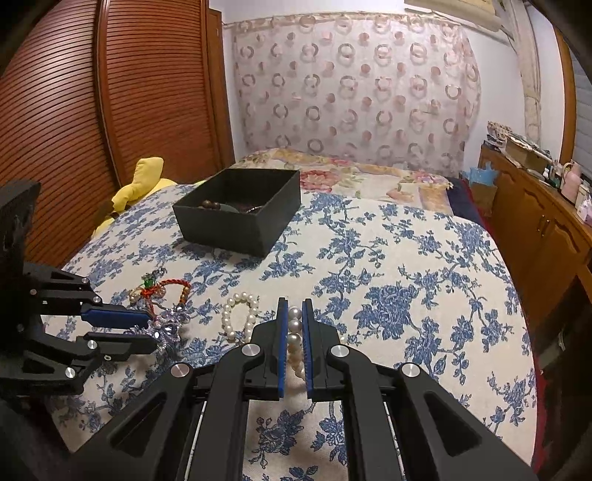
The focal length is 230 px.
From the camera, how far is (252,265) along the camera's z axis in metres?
0.25

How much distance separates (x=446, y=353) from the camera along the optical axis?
0.14 m

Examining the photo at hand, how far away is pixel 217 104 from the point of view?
1200mm

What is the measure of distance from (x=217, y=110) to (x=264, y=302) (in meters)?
1.46

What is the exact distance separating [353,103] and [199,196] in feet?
6.40

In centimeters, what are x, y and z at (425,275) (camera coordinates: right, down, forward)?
(14.0, 2.8, 21.5)

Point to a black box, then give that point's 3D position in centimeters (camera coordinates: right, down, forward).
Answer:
(237,218), at (-5.9, -3.2, 23.0)

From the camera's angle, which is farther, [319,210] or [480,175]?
[480,175]

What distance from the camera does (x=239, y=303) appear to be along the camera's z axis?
0.678 feet

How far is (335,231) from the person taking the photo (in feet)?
0.94

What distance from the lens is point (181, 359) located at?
159 mm

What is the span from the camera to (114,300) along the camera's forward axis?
0.686ft

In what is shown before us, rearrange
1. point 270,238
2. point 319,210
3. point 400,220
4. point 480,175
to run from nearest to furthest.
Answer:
point 270,238, point 400,220, point 319,210, point 480,175

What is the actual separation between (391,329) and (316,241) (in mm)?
138

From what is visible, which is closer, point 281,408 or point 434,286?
point 281,408

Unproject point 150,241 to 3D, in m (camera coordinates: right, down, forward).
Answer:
(-0.222, -0.013, 0.302)

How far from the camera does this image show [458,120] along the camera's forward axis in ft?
4.45

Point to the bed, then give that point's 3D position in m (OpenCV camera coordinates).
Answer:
(407, 281), at (0.115, 0.033, 0.212)
